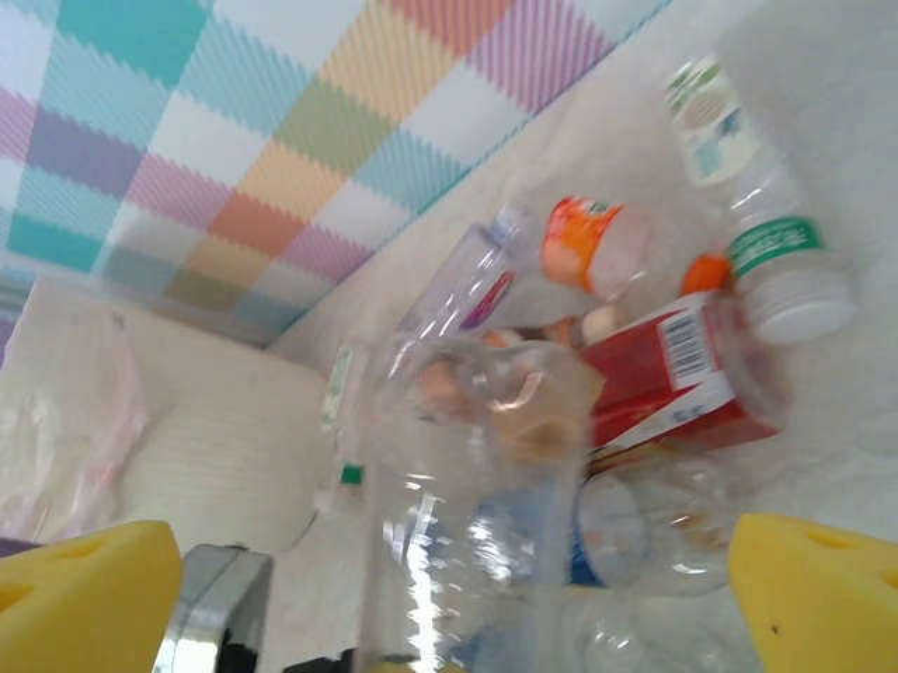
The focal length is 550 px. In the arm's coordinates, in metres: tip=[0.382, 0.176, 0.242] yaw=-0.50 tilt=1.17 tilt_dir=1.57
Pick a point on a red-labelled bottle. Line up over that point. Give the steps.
Red-labelled bottle: at (674, 365)
Spot straight below the gripper: (871, 589)
Offset right in the image ≈ -0.028 m
Offset up in the image ≈ 0.092 m
Image right, in the arm's axes = (cos(yaw), sin(yaw)) = (cos(-0.50), sin(-0.50)) = (0.878, -0.479)
Image up, in the arm's axes = (-sin(yaw), cos(yaw)) = (0.479, 0.878)
Move = offset right × image right + offset up × image up = -0.028 × (0.878, -0.479) + 0.092 × (0.479, 0.878) = (0.019, 0.094) m
Target = tip + move = (0.382, 0.176) + (0.019, 0.094) = (0.401, 0.270) m
Distance to move = √(0.019² + 0.094²) = 0.096 m
Lined up before the move (within 0.02 m)? 0.096 ≥ 0.02, so no
